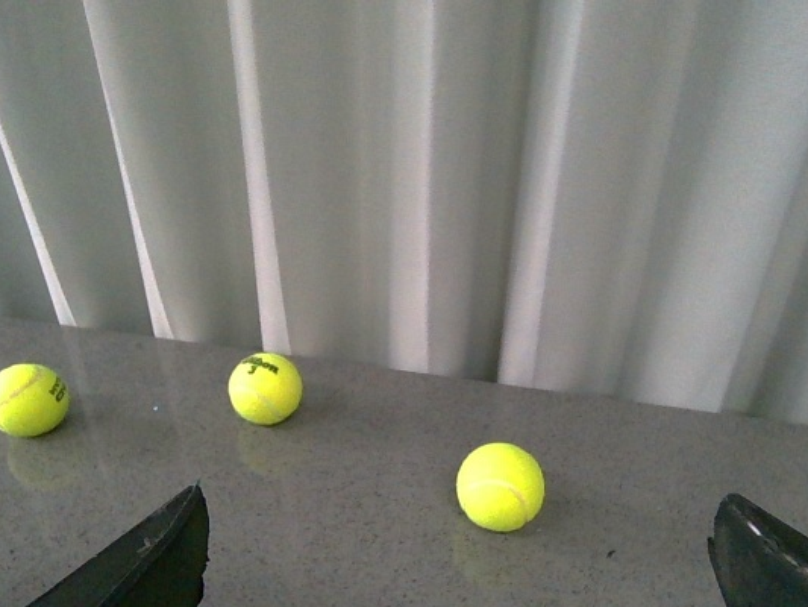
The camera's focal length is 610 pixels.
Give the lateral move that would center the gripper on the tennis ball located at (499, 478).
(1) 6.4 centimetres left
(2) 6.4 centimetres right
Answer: 2
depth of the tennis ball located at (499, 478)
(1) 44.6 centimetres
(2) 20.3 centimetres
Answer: 1
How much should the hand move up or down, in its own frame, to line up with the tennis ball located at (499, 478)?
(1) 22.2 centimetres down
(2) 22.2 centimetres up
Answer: 1
